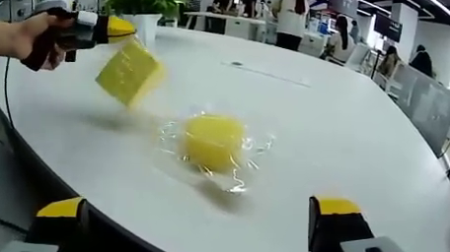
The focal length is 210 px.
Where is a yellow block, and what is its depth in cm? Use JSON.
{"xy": [132, 73], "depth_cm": 29.8}
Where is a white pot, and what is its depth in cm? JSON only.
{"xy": [145, 24], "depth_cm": 79.0}
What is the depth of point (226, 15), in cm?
349.8
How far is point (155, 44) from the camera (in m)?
0.831
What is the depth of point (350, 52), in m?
2.091
